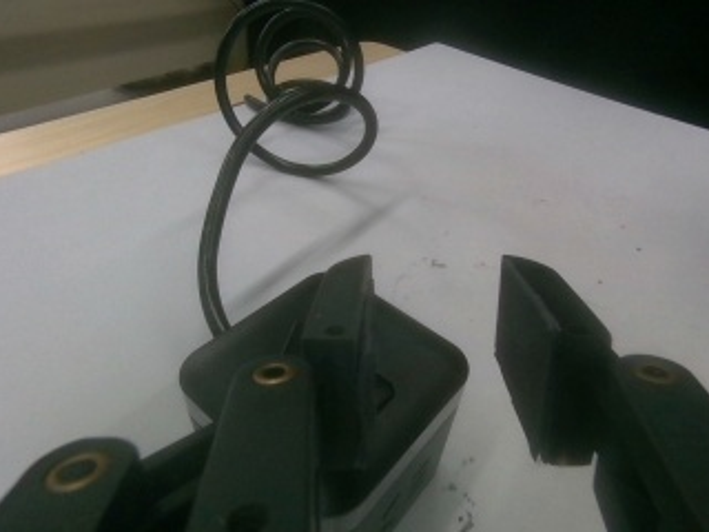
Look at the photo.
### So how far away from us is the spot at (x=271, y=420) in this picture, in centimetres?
6.3

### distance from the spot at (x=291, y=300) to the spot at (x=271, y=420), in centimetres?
7.1

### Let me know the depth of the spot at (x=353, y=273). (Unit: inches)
4.1

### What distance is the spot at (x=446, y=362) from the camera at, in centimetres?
13.0

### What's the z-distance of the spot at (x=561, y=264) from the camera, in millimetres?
254

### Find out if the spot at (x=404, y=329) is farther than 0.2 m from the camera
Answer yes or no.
No.

